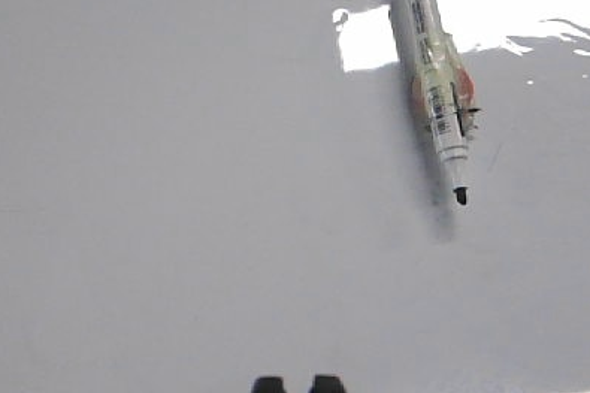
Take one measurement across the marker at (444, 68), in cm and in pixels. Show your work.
True size ≈ 2.4 cm
Endpoints: (412, 80), (462, 63)
Apparent size = √((462 - 412)² + (80 - 63)²) = 53 px
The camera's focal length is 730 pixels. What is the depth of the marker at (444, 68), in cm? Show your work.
Distance from the camera = focal length · true size / apparent size = 730 · 2.4 / 53 = 33.1 cm
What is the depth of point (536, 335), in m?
0.327
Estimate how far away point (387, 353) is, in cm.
32.6
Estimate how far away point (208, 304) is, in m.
0.334
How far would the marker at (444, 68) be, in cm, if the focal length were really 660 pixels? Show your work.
Distance from the camera = focal length · true size / apparent size = 660 · 2.4 / 53 = 29.9 cm
